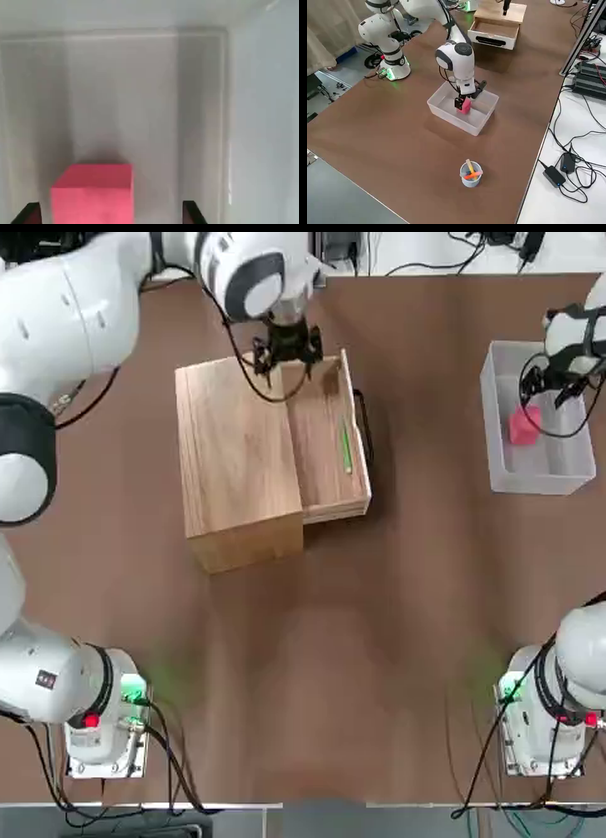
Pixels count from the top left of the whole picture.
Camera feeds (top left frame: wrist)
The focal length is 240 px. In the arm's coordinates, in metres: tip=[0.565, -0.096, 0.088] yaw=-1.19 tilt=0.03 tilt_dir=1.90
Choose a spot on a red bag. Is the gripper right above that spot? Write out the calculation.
Red bag: pixel (93, 210)
Where the gripper would land: (115, 194)
Gap right in the image: about -0.016 m
Gap up in the image: about -0.012 m
Image right, in the arm's axes = (cos(yaw), sin(yaw)) = (cos(-1.19), sin(-1.19)) = (0.372, -0.928)
Image up, in the arm's axes = (-sin(yaw), cos(yaw)) = (0.928, 0.372)
Move = gap right * image right + gap up * image up = -0.016 * (0.372, -0.928) + (-0.012) * (0.928, 0.372) = (-0.017, 0.010) m
Target = tip + move = (0.565, -0.096) + (-0.017, 0.010) = (0.548, -0.086) m
Distance to move = sqrt((-0.017)^2 + 0.010^2) = 0.01972 m
Lined up (within 0.02 m)? 0.01972 < 0.02, so yes
